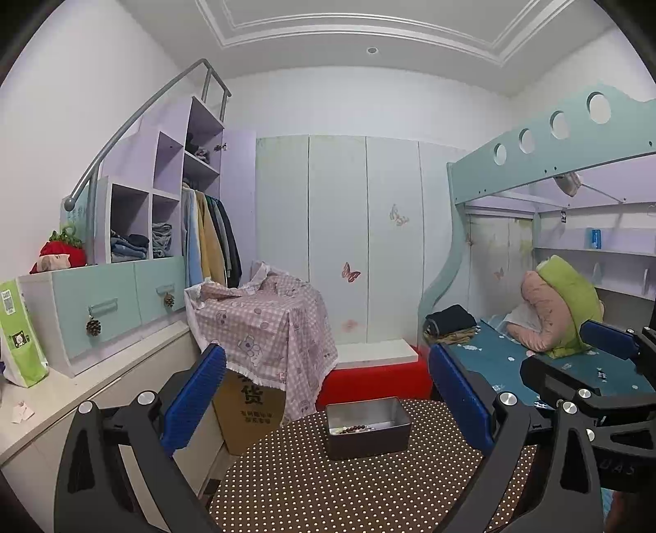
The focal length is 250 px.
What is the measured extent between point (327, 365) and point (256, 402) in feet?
1.64

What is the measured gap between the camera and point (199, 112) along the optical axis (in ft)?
3.81

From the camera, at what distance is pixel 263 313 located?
959 mm

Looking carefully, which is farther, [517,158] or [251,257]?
[251,257]

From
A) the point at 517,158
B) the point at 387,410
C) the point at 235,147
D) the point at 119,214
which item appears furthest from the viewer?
the point at 235,147

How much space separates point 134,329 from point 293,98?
5.950 feet

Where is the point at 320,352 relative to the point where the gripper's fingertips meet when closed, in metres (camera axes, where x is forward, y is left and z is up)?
(1.248, 0.051, -0.399)

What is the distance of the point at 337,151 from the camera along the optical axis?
162.2 cm

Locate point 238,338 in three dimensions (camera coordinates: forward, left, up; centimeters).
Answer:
(95.5, 36.5, -25.7)

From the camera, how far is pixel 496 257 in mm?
1693

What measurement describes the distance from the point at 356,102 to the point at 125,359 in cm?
204.7

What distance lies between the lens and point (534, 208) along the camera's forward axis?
161.1cm

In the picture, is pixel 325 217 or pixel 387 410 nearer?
pixel 387 410

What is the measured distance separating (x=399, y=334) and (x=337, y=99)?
1815mm

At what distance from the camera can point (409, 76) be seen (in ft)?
5.14

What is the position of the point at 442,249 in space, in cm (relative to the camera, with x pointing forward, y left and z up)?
(169.5, -81.3, 18.3)

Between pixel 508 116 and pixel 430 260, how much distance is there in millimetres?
1739

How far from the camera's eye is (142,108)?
654mm

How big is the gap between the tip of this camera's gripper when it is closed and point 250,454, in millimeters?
402

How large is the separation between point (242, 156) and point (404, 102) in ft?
4.27

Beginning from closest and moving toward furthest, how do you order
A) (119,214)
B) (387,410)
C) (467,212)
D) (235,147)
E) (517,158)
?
(387,410)
(119,214)
(517,158)
(235,147)
(467,212)

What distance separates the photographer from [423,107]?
1.60m

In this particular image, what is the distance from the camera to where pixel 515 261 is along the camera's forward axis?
169.3cm

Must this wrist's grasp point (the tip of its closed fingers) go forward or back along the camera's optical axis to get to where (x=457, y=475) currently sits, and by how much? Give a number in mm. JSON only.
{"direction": "forward", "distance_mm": 144}

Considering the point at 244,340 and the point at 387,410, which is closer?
the point at 387,410

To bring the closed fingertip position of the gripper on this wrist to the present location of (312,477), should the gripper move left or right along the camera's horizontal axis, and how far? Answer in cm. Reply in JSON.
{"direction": "left", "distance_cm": 2.7}

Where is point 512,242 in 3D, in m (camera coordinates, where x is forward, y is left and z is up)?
(1.678, -1.504, 0.270)
